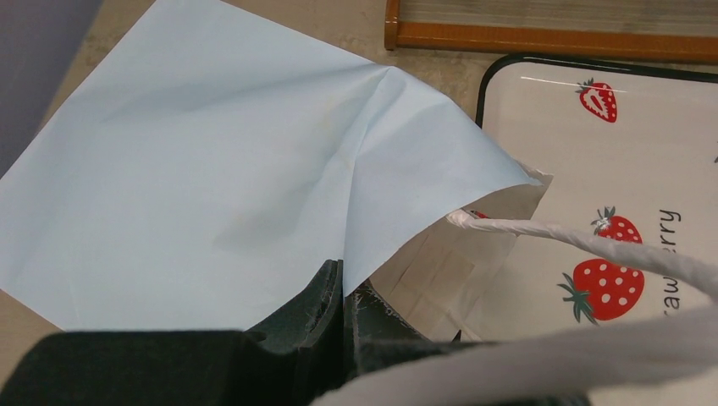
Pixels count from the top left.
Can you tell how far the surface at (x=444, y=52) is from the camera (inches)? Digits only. 13.7
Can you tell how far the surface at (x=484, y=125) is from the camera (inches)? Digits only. 12.6
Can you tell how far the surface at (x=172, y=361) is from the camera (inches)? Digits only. 1.2
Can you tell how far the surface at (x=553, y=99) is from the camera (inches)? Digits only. 12.8
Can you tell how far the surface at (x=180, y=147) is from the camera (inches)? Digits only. 8.2
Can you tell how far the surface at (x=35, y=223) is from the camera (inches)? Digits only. 8.1
